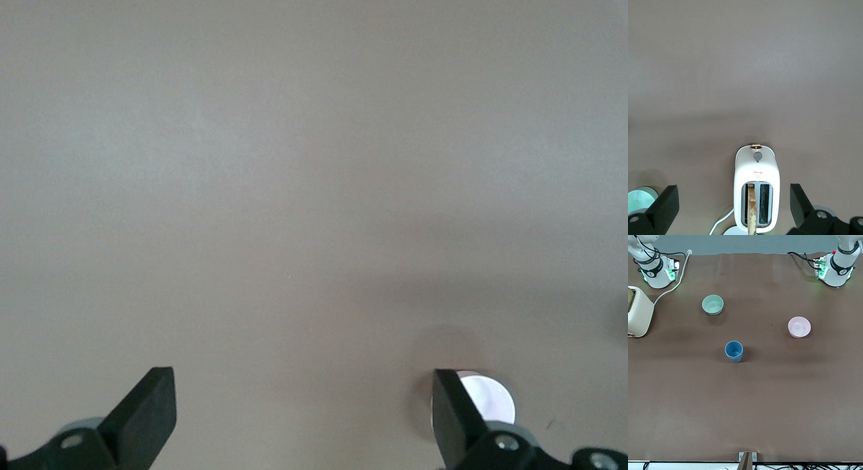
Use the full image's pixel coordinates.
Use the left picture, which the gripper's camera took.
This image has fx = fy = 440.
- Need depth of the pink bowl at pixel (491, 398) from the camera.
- Approximately 62.3 cm
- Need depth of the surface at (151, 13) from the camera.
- Approximately 59.3 cm
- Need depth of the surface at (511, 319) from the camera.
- Approximately 63.3 cm
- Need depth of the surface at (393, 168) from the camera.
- Approximately 61.1 cm
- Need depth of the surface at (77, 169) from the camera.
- Approximately 61.7 cm
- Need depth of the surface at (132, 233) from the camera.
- Approximately 62.6 cm
